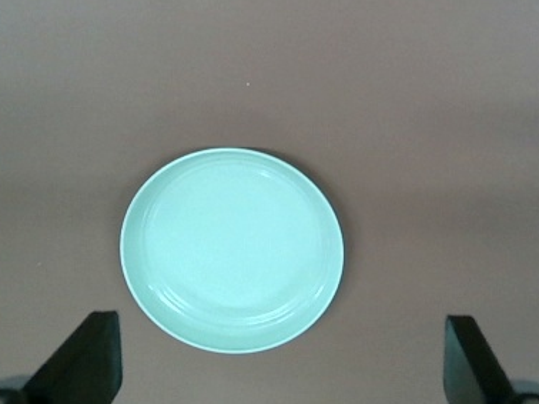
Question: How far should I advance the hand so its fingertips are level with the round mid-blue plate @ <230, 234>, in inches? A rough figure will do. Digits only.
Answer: 13

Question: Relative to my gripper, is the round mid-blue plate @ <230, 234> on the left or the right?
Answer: left

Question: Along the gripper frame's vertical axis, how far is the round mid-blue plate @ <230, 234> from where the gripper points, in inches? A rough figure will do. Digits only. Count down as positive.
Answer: 3

